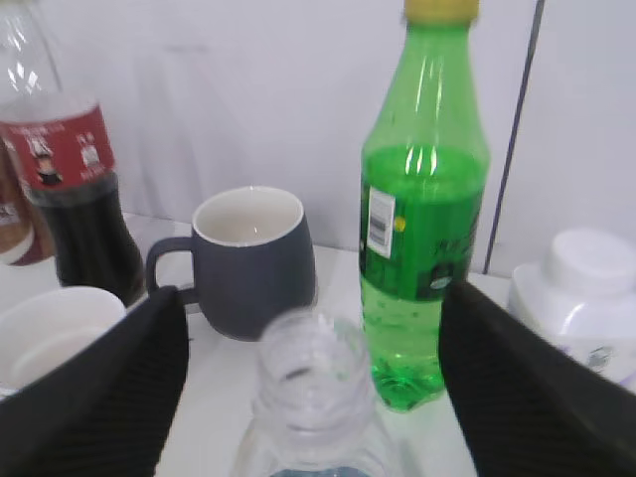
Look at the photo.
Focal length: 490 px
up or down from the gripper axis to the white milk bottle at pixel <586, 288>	down
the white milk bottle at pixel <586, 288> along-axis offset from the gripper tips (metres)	0.090
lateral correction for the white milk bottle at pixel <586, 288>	right
